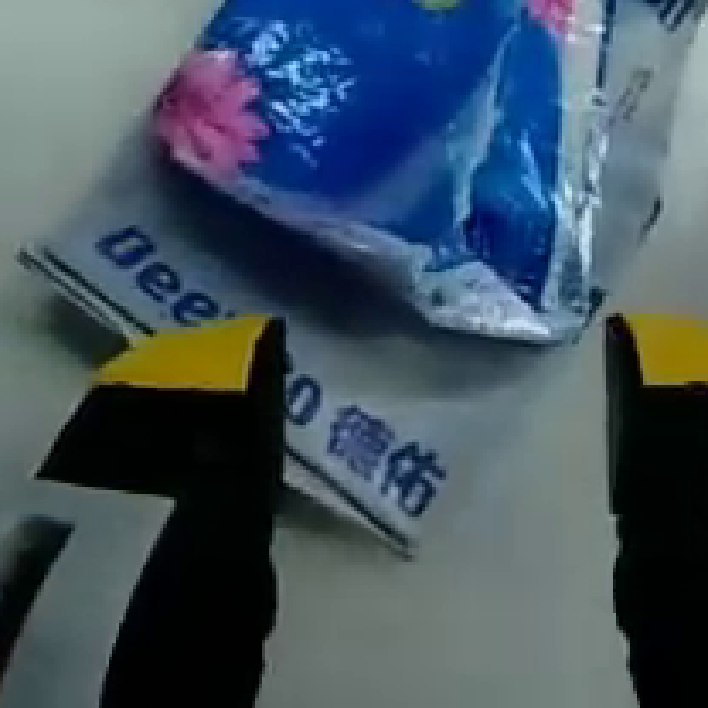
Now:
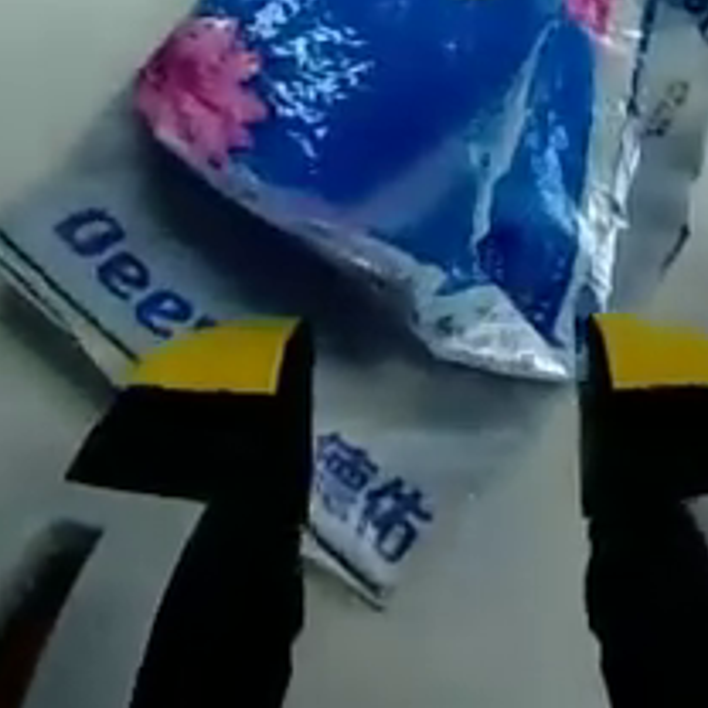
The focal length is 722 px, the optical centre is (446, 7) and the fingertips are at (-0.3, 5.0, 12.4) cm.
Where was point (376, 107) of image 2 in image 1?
[363, 116]
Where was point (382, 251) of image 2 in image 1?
[377, 237]
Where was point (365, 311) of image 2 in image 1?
[365, 290]
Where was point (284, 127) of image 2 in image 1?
[285, 141]
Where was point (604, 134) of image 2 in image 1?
[573, 122]
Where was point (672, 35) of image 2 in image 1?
[633, 27]
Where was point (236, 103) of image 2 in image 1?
[241, 124]
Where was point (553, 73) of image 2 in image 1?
[519, 71]
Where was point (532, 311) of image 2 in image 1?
[519, 284]
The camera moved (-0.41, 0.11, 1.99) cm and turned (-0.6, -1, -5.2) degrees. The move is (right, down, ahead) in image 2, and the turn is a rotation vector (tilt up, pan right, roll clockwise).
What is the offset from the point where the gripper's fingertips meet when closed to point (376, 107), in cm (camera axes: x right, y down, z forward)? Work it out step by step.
Same point in image 1: (363, 116)
Lens distortion: small
Corrected for the turn = (363, 116) rotated by (0.6, 1, 5.2) degrees = (367, 101)
Shift in x = 367 − 376 = -9 px, too small to triangulate
Depth by eye ≈ 13.8 cm
Right of the camera = (x − centre x) × depth / focal length = (376 − 446) × 13.8 / 722 = -1.3 cm
Down from the camera = (y − centre y) × depth / focal length = (107 − 7) × 13.8 / 722 = 1.9 cm
From the fingertips = (right, down, depth) − fingertips = (-1.3, 1.9, 13.8) − (-0.3, 5.0, 12.4) = (-1.0, -3.1, 1.4) cm
Between the fingers? no
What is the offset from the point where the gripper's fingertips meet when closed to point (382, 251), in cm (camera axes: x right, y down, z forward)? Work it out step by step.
Same point in image 1: (377, 237)
Lens distortion: small
Corrected for the turn = (377, 237) rotated by (0.6, 1, 5.2) degrees = (370, 222)
Shift in y = 222 − 251 = -29 px
Pixels from centre = 222 − 7 = 215 px
Depth = (focal length × move down − pixels from centre × move ahead) / shift = (722 × 0.11 − 215 × 1.99) / (-29) = (79.42 − 427.85) / (-29) = -348.43 / (-29) = 12.0 cm
Right of the camera = (x − centre x) × depth / focal length = (382 − 446) × 12.0 / 722 = -1.1 cm
Down from the camera = (y − centre y) × depth / focal length = (251 − 7) × 12.0 / 722 = 4.1 cm
From the fingertips = (right, down, depth) − fingertips = (-1.1, 4.1, 12.0) − (-0.3, 5.0, 12.4) = (-0.8, -0.9, -0.4) cm
Between the fingers? yes
